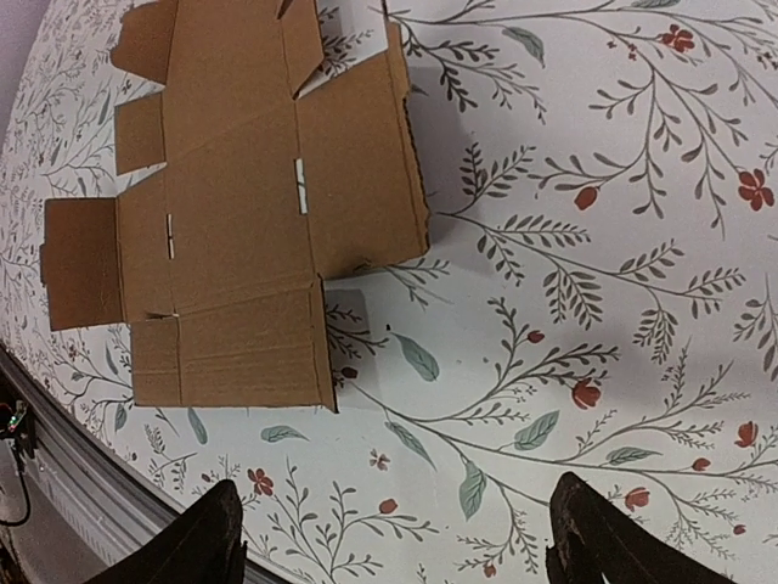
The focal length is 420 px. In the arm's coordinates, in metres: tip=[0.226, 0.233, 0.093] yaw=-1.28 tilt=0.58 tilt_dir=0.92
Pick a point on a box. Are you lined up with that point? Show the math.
Box: at (285, 191)
Spot straight below the gripper: (465, 415)
Error right in the image ≈ -0.090 m
Error up in the image ≈ 0.108 m
Image right, in the arm's axes = (cos(yaw), sin(yaw)) = (cos(-1.28), sin(-1.28)) = (0.287, -0.958)
Image up, in the arm's axes = (-sin(yaw), cos(yaw)) = (0.958, 0.287)
Move = error right × image right + error up × image up = -0.090 × (0.287, -0.958) + 0.108 × (0.958, 0.287) = (0.078, 0.117) m
Goal = tip + move = (0.226, 0.233) + (0.078, 0.117) = (0.304, 0.350) m
Distance to move = √(0.078² + 0.117²) = 0.141 m
Lined up (within 0.02 m)? 0.141 ≥ 0.02, so no
